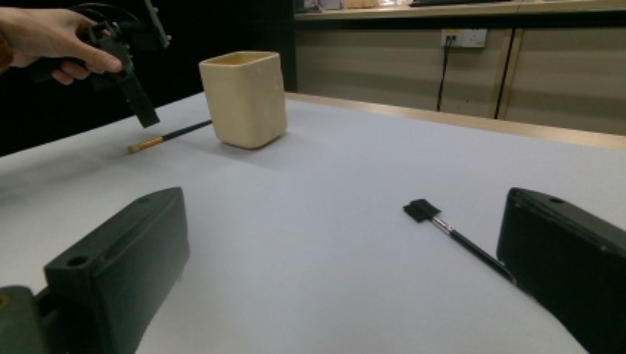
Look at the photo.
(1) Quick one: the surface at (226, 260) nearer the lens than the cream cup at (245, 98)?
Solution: yes
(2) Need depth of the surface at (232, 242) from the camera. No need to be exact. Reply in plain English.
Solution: From the viewpoint of this photo, the surface at (232, 242) is 27 cm away.
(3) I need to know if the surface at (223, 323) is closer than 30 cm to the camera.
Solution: yes
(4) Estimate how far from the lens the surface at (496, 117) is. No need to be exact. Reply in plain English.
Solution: From the lens, the surface at (496, 117) is about 139 cm away.
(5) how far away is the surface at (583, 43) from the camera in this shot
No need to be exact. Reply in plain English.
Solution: From the viewpoint of this photo, the surface at (583, 43) is 113 cm away.
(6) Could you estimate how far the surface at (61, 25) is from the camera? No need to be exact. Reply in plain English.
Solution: The surface at (61, 25) lies at roughly 36 cm from the camera.
